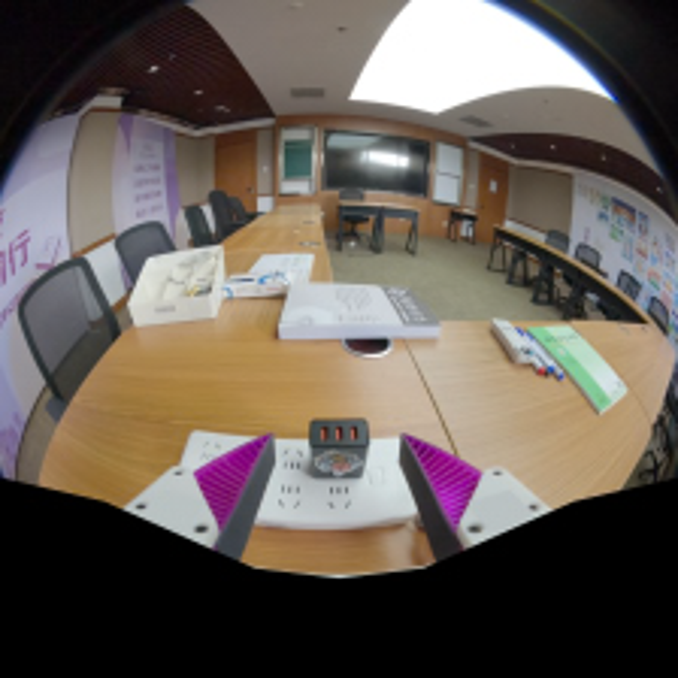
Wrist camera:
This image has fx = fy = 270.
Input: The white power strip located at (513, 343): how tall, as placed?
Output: 1.0 inches
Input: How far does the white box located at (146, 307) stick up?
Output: 4.1 inches
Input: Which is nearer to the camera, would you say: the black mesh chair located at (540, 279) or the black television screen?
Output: the black mesh chair
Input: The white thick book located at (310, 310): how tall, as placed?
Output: 1.1 inches
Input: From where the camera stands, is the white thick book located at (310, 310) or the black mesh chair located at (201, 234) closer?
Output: the white thick book
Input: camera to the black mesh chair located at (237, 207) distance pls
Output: 105.1 inches
